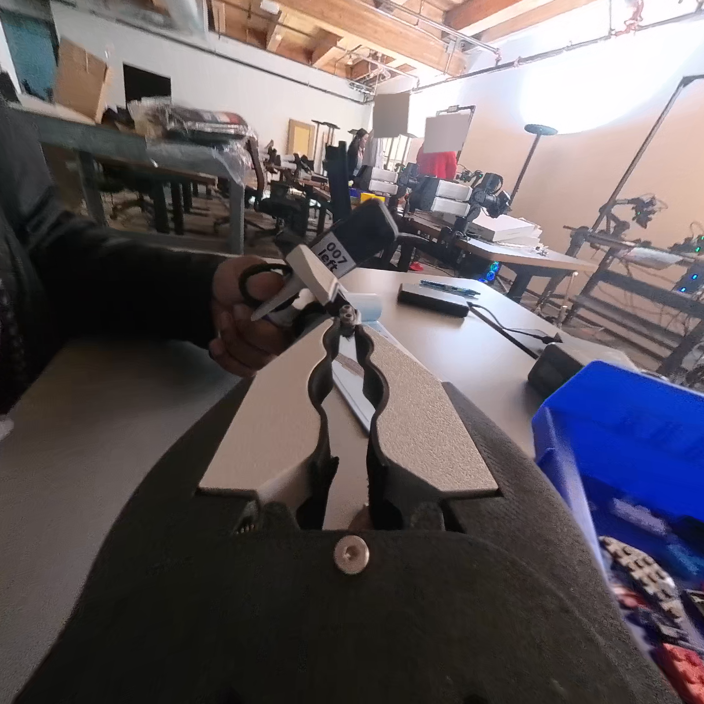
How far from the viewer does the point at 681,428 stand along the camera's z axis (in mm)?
227

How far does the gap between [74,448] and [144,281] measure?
163 millimetres

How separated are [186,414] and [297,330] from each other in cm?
11.5

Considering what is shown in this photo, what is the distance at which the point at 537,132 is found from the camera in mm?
3687

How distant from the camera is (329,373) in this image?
0.11 meters

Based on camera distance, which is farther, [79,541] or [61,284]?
[61,284]

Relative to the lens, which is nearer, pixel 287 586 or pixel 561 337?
pixel 287 586

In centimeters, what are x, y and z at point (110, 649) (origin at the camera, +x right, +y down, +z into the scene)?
(-3.3, 4.0, 4.0)

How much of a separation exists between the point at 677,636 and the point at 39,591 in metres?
0.33

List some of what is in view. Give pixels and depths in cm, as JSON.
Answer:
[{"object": "black box", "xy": [432, 303], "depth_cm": 53.9}]

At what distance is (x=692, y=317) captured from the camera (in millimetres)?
2148

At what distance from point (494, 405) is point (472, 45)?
7.05 m

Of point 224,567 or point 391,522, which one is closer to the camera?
point 224,567

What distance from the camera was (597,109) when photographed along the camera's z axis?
131.34 inches

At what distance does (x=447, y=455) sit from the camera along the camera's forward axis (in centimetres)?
7.3

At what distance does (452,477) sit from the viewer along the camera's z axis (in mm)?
68

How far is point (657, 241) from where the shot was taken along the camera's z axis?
110.30 inches

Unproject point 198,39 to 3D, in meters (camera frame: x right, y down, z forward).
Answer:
(-2.590, -5.276, 4.985)
